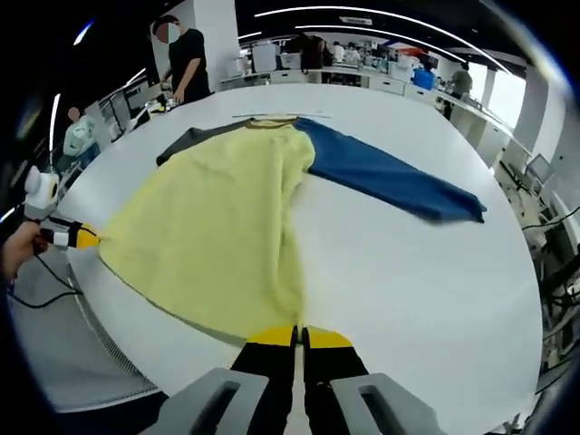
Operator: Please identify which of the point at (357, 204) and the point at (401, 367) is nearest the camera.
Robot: point at (401, 367)
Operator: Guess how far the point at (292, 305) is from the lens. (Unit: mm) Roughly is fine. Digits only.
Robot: 138
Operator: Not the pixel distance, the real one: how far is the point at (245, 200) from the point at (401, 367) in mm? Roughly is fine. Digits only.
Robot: 216
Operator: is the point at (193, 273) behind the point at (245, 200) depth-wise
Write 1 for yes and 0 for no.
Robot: 0
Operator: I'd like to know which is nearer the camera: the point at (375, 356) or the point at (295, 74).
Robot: point at (375, 356)
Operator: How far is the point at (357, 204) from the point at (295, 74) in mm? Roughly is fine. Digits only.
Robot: 2335
